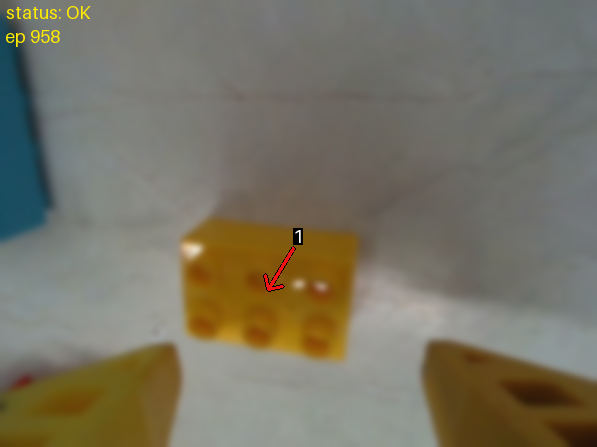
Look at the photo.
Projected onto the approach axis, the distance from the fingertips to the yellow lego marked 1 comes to 0.5 inches.
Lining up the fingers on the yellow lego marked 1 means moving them 0.3 inches left and 0.5 inches up.
